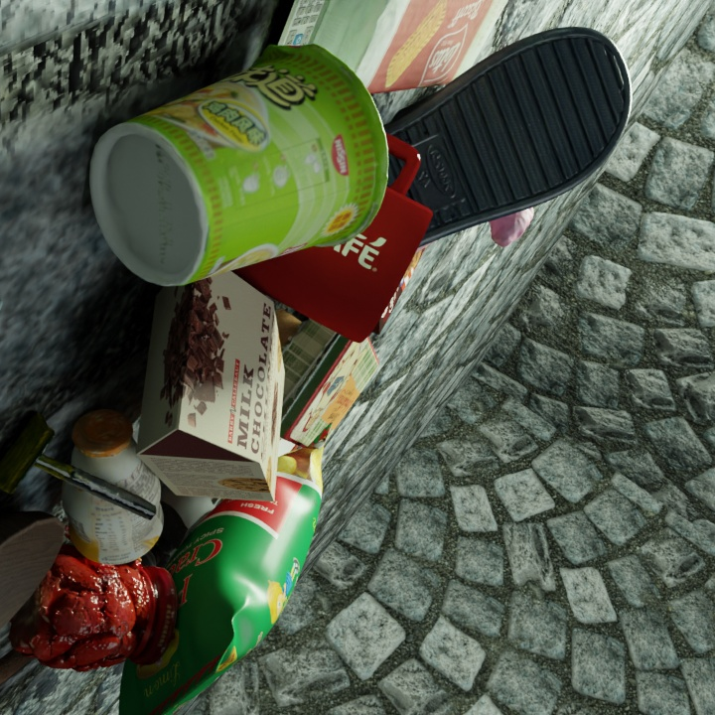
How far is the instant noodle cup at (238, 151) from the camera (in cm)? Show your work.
Edge pixels: (106, 243), (374, 105)
Actual span ≈ 13.5 cm
Apparent span = sqrt((374 - 106)^2 + (243 - 105)^2) = 301 px
Focal length ≈ 910 px
Distance = focal length * actual span / apparent span = 910 * 13.5 / 301 = 40.8 cm
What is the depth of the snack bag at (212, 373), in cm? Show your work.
Edge pixels: (225, 272), (209, 498)
Actual span ≈ 13.5 cm
Apparent span = sqrt((225 - 209)^2 + (498 - 272)^2) = 227 px
Distance = focal length * actual span / apparent span = 910 * 13.5 / 227 = 54.1 cm
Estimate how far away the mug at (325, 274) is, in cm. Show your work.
Edge pixels: (261, 293), (418, 151)
Actual span ≈ 12.2 cm
Apparent span = sqrt((418 - 261)^2 + (293 - 151)^2) = 212 px
Distance = focal length * actual span / apparent span = 910 * 12.2 / 212 = 52.4 cm
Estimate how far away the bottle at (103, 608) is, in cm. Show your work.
Edge pixels: (13, 617), (176, 617)
Actual span ≈ 11.5 cm
Apparent span = 176 - 13 = 163 px
Distance = focal length * actual span / apparent span = 910 * 11.5 / 163 = 64.2 cm
